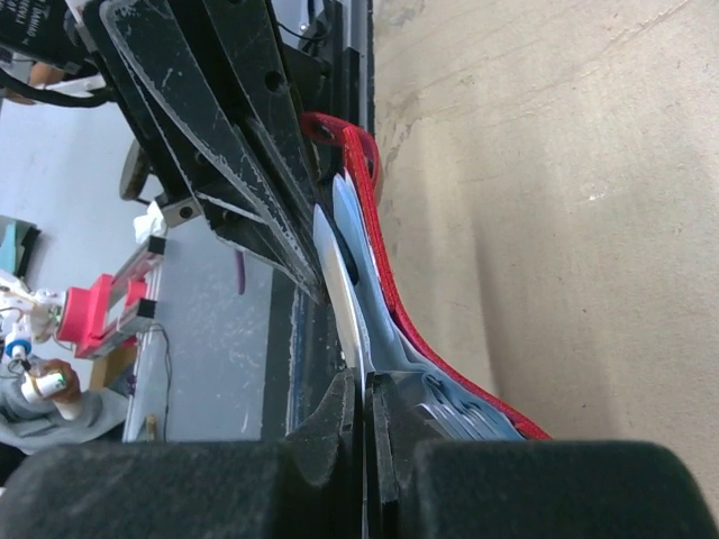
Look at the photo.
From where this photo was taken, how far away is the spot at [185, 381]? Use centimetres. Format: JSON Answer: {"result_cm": 58.2}
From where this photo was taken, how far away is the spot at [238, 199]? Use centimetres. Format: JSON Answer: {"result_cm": 19.9}
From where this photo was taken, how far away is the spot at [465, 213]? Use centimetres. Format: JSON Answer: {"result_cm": 28.0}
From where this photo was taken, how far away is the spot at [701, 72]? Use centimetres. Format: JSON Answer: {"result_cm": 18.9}
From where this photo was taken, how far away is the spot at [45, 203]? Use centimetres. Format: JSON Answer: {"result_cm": 249.7}
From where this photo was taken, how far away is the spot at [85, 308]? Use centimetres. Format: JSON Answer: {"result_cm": 98.2}
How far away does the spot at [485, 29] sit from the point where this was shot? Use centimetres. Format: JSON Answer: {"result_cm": 30.0}
